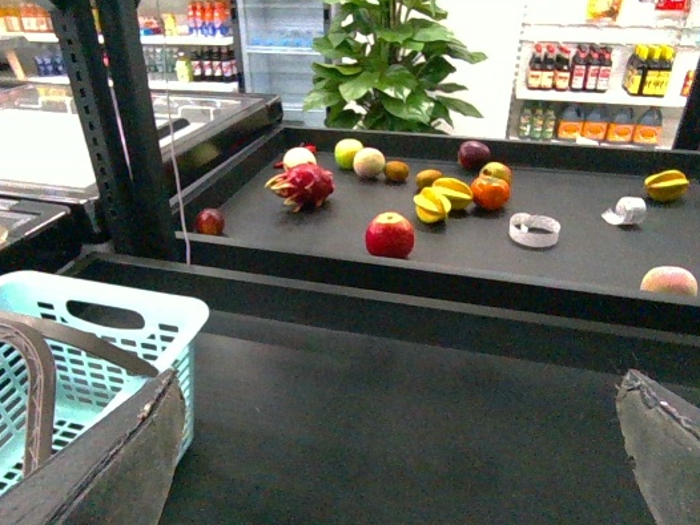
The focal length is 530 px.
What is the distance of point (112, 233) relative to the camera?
36.09 inches

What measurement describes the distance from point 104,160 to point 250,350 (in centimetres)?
38.8

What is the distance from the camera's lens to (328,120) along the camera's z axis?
2236 mm

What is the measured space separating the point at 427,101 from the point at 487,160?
2.550 ft

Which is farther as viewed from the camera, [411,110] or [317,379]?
[411,110]

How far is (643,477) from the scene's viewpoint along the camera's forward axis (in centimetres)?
9.6

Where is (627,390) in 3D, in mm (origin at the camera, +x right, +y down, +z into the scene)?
(53, 25, 102)

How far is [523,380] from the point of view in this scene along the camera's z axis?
0.724 m

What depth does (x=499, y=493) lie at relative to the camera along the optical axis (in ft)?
1.907

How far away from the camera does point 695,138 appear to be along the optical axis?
1.357 meters

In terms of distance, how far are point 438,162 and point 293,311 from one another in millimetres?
767

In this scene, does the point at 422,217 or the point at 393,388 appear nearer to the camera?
the point at 393,388

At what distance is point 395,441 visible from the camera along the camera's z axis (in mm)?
639

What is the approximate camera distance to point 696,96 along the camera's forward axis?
4.353 ft

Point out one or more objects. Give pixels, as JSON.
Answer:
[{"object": "basket", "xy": [93, 326]}]

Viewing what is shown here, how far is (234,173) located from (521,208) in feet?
2.202

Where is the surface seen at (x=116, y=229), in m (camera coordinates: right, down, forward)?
(-0.402, -0.057, 0.906)

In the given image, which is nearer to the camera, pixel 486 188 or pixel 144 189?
pixel 144 189
